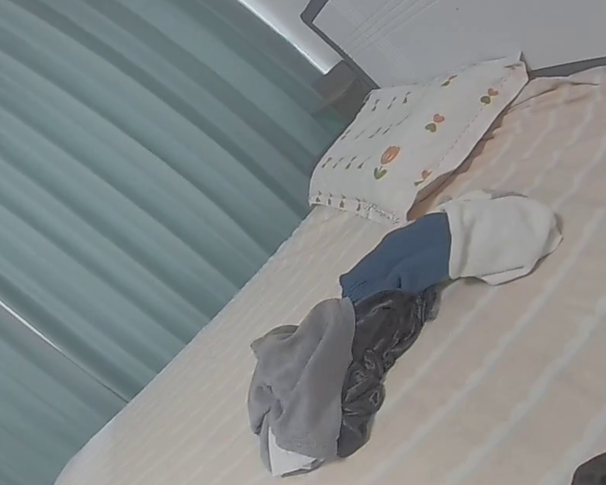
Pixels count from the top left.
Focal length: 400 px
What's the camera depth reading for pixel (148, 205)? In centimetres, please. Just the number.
162.5

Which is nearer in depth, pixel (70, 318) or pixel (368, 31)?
pixel (368, 31)

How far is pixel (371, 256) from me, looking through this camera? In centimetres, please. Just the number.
63.6

